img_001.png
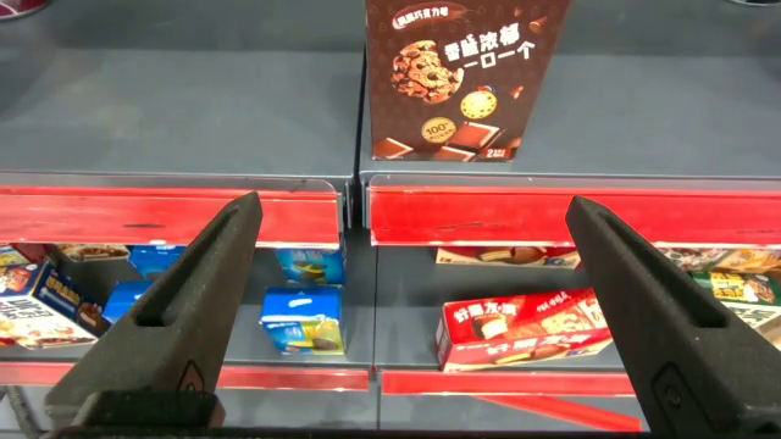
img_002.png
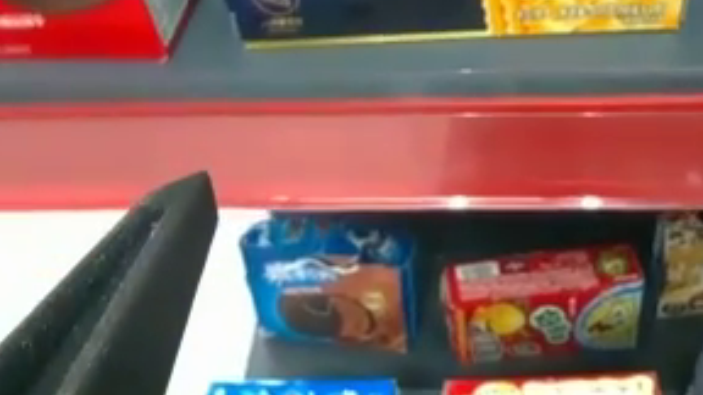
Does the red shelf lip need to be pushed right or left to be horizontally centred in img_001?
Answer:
right
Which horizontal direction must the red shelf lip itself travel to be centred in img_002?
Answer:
left
